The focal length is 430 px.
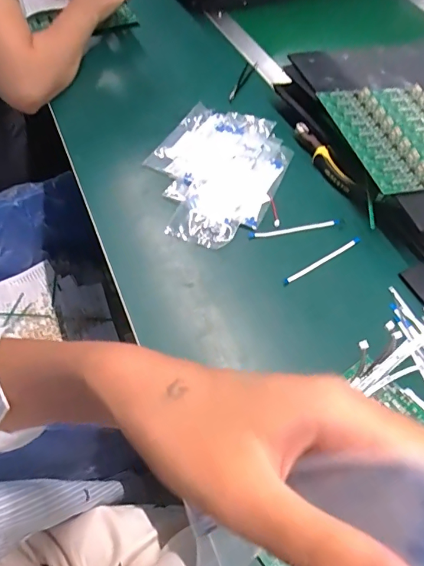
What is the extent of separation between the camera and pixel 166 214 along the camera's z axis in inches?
20.71

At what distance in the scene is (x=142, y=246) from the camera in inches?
19.86

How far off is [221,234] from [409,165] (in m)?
0.242

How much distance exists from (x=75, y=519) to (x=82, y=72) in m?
0.634

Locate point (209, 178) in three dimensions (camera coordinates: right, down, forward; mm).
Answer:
(-3, -134, 553)

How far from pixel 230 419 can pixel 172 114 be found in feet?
2.219

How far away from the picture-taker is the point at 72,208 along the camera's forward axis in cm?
76.7

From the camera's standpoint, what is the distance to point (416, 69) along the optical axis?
0.672 m

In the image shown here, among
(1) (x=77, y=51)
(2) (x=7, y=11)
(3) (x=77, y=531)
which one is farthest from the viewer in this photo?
(1) (x=77, y=51)

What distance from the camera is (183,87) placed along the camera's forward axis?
0.760 metres

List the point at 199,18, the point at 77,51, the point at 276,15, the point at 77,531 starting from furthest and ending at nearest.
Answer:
the point at 276,15 → the point at 199,18 → the point at 77,51 → the point at 77,531

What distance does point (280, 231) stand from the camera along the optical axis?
52.2cm

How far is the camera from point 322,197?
0.554 metres

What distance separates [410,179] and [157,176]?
31.0cm

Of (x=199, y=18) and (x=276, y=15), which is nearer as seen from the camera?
(x=199, y=18)

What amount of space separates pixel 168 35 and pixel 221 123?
295 millimetres

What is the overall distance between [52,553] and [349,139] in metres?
0.565

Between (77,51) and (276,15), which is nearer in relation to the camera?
(77,51)

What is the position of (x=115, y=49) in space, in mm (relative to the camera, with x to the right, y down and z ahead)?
(-167, -405, 744)

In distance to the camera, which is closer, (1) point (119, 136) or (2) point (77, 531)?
(2) point (77, 531)

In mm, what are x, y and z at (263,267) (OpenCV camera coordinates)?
(58, -18, 485)

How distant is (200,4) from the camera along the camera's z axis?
805 mm

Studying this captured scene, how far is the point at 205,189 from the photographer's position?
1.784 feet
